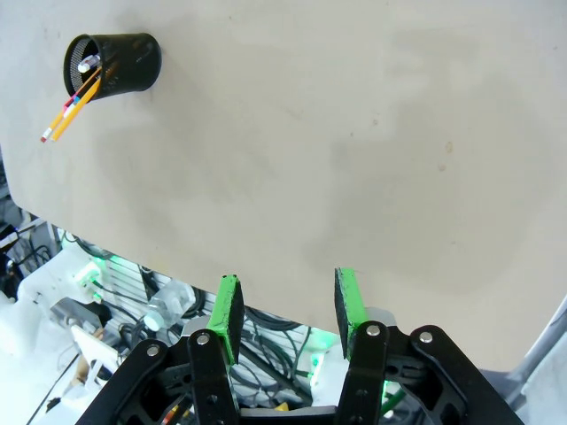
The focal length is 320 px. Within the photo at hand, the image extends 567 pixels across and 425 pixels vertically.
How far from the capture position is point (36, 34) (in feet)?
1.301

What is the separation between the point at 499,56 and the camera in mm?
227

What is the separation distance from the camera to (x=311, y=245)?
38.9cm

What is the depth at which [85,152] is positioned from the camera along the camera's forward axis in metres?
0.461

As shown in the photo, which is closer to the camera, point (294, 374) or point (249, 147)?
point (249, 147)

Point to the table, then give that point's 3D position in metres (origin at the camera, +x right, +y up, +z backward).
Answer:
[354, 133], at (0.072, 0.088, -0.314)

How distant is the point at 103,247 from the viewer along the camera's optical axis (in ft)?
1.803

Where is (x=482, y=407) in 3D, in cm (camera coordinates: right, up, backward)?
(5.2, -5.0, -6.2)

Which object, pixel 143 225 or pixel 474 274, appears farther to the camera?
pixel 143 225

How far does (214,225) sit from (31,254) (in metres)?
3.314

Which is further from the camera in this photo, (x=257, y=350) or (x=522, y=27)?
(x=257, y=350)

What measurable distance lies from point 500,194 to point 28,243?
11.946 ft

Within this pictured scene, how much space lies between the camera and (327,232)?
1.226ft

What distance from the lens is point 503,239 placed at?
301mm

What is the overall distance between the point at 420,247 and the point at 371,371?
0.290 m

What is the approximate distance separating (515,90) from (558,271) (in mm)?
226

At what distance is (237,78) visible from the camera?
1.078ft

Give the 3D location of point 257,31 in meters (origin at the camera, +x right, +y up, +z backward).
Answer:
(-0.028, 0.199, -0.298)
